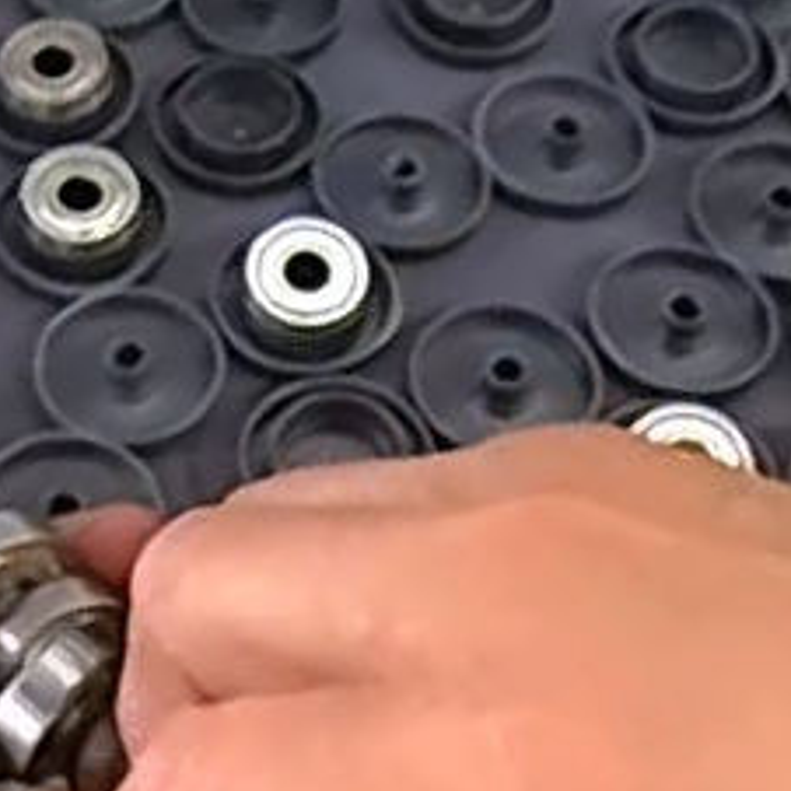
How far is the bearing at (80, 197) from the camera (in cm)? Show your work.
Edge pixels: (15, 199), (145, 199)
Actual size ≈ 2.4 cm
Apparent size = 145 - 15 = 130 px
Focal length ≈ 2140 px
Depth = focal length · actual size / apparent size = 2140 · 2.4 / 130 = 39.5 cm
